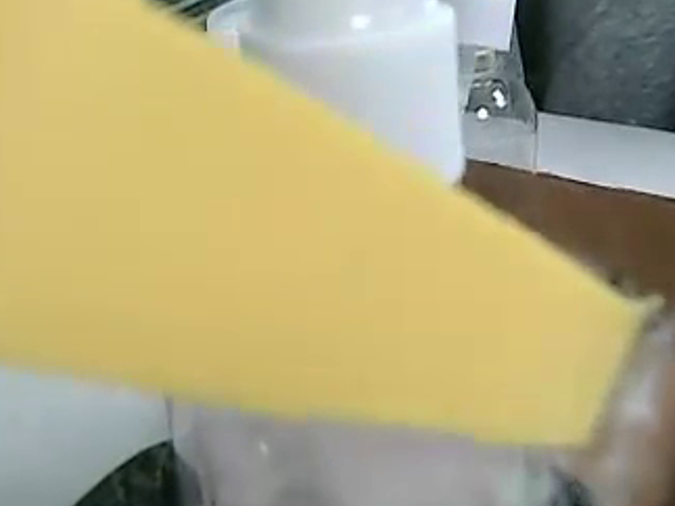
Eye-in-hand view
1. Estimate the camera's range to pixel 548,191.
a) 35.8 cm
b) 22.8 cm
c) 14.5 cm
a) 35.8 cm
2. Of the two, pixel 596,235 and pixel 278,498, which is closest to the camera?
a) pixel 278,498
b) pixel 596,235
a) pixel 278,498
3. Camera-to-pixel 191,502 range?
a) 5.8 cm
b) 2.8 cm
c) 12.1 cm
c) 12.1 cm
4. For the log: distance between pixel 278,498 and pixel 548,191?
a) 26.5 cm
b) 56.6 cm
a) 26.5 cm
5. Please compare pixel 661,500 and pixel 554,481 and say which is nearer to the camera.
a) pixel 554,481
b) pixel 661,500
a) pixel 554,481
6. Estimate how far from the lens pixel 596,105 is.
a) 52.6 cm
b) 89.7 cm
a) 52.6 cm
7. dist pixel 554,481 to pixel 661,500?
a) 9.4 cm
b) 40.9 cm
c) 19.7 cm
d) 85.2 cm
c) 19.7 cm
